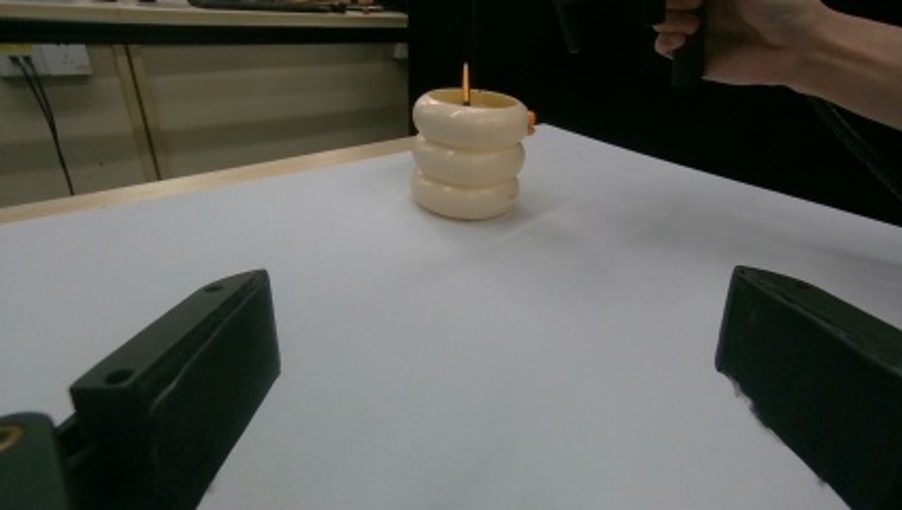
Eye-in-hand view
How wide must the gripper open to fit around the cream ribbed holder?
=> It measures about 0.096 meters.
